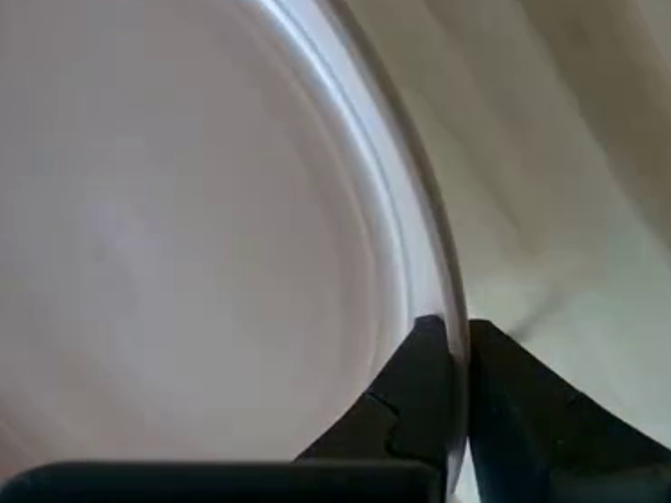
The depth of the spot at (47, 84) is 15.3cm.
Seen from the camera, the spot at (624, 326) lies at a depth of 28.2cm.
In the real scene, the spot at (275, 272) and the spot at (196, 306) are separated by 3.0cm, point to point.
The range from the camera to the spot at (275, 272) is 13.9cm.
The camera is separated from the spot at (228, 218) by 14.1cm.
